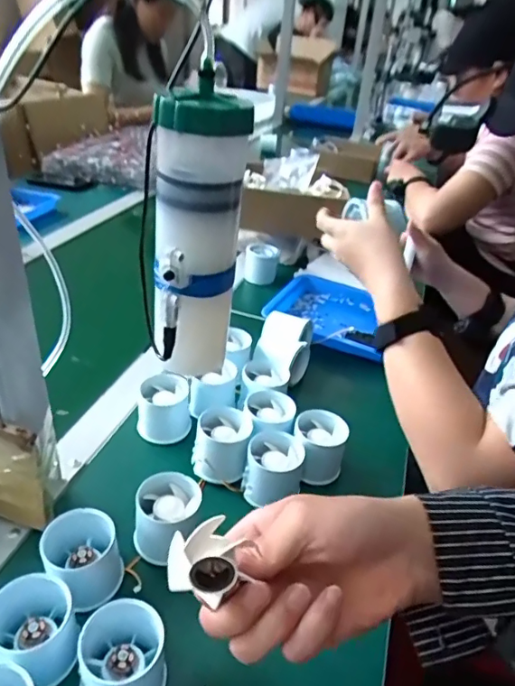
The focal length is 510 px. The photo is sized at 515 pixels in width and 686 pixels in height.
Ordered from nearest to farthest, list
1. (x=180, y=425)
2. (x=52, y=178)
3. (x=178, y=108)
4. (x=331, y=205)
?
(x=178, y=108)
(x=180, y=425)
(x=331, y=205)
(x=52, y=178)

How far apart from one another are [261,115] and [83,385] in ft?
6.392

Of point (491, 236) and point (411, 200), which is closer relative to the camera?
point (411, 200)

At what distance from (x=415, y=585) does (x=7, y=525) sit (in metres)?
0.330

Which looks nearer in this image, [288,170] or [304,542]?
[304,542]

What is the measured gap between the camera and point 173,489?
0.432m

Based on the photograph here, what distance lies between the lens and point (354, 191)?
144.9cm

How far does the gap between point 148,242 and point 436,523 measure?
262 millimetres

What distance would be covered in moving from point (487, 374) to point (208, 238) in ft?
1.615

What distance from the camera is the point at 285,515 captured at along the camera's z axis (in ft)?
0.971

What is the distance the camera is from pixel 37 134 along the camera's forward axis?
1.413 metres

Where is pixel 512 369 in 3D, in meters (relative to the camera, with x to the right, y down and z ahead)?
(0.295, 0.031, 0.595)

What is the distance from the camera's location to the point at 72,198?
3.752ft

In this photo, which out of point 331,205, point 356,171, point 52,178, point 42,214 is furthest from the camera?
point 356,171

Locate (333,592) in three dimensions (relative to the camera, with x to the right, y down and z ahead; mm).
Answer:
(42, 137, 282)

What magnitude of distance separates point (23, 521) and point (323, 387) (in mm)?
370

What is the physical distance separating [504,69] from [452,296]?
705 mm

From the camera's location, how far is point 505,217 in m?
1.340

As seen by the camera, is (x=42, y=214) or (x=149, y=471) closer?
(x=149, y=471)

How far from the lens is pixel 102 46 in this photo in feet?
6.111

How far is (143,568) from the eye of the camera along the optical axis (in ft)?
1.383

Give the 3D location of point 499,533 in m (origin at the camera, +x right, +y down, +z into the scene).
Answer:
(0.149, 0.117, 0.317)

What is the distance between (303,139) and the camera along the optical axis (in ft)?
8.072
